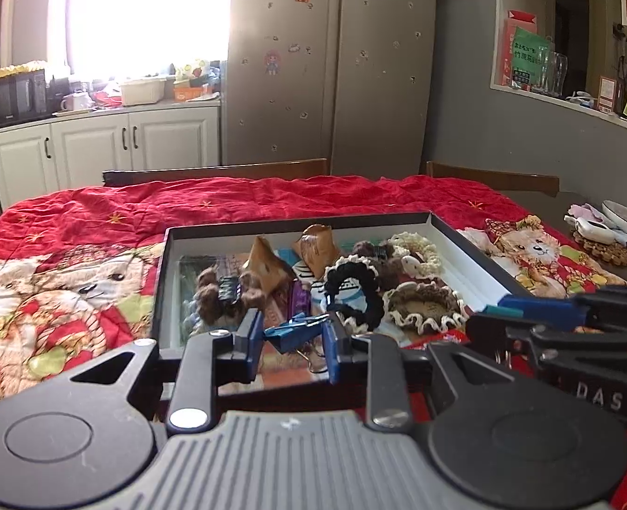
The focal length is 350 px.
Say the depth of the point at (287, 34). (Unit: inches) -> 44.8
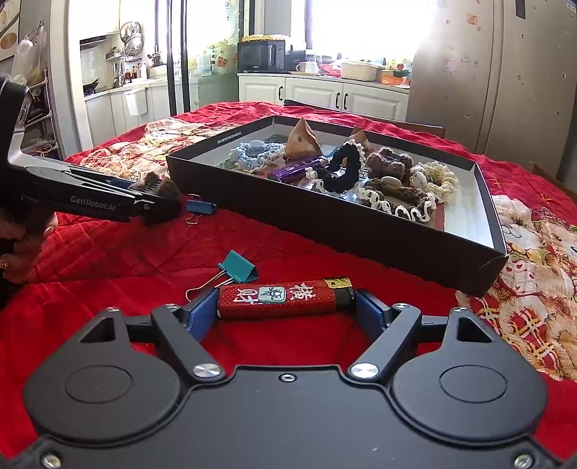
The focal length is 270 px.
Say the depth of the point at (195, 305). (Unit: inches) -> 4.3
